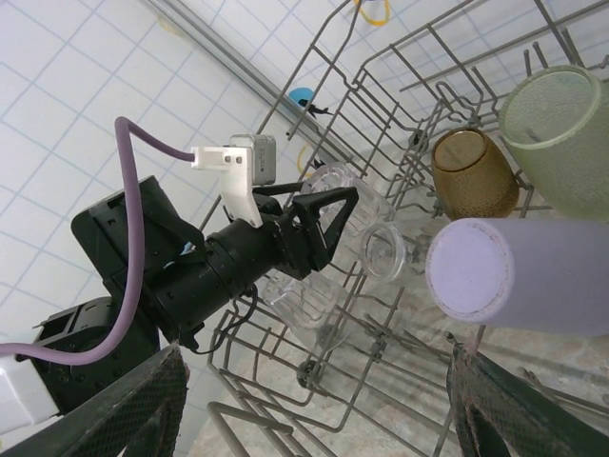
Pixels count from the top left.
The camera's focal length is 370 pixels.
Prompt: Work out how far the lilac cup at (514, 276) is from the camera's viewpoint. (Unit: centimetres) Answer in a sentence.
Response: The photo places the lilac cup at (514, 276) at a depth of 19 cm.

Prompt: i need the depth for pixel (199, 323)
(Unit: centimetres) Tell me briefly.
Response: Pixel (199, 323) sits 30 cm from the camera.

Prompt: Pixel (299, 346) closer than 120 cm to the lens? (yes/no)
Response: Yes.

Prompt: Work out how far pixel (123, 101) is from the camera's viewpoint. (Unit: centimetres) Tell me briefly.
Response: Looking through the camera, pixel (123, 101) is about 64 cm away.

Prompt: which is deeper pixel (303, 198) or pixel (160, 29)
Answer in a sentence.
Response: Ranking pixel (303, 198) and pixel (160, 29) by depth, the farther comes out as pixel (160, 29).

Prompt: Depth check: is pixel (368, 284) in front of pixel (558, 402) from the camera's point of view? (yes/no)
Response: No.

Prompt: In the actual world, the lilac cup at (514, 276) is how far from pixel (160, 29), in centimetres? Answer in a sentence.
Response: The real-world distance between the lilac cup at (514, 276) and pixel (160, 29) is approximately 72 cm.

